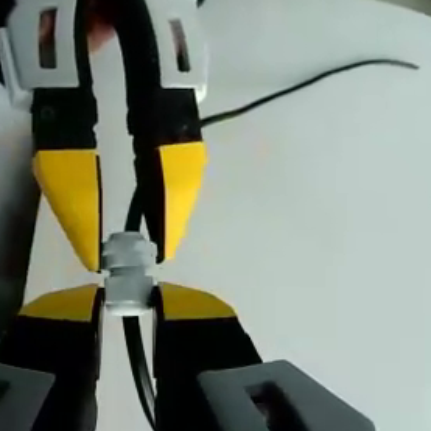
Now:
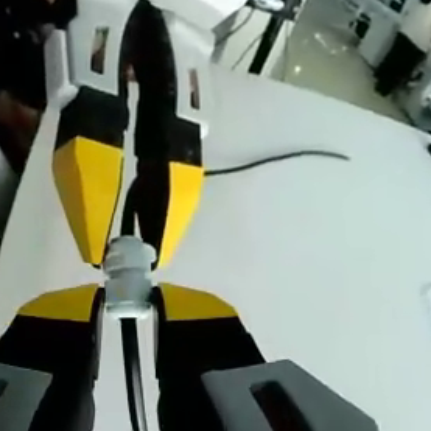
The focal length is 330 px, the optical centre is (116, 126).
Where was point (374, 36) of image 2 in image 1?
out of view
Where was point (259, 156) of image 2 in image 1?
[312, 72]
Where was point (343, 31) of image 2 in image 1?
out of view
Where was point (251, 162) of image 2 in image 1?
[304, 79]
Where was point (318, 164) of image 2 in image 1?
[377, 76]
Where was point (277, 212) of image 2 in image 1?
[337, 134]
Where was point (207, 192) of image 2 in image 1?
[259, 117]
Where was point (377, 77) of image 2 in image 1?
out of view
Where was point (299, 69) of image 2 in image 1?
out of view
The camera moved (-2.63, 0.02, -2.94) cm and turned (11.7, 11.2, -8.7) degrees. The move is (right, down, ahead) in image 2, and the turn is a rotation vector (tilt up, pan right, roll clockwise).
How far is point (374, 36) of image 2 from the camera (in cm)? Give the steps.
Same point in image 1: out of view, so can't triangulate
Depth by eye ≈ 285.9 cm
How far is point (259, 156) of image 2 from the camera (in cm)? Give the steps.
Same point in image 1: (312, 72)
Lens distortion: too large to triangulate
Depth by eye ≈ 42.2 cm
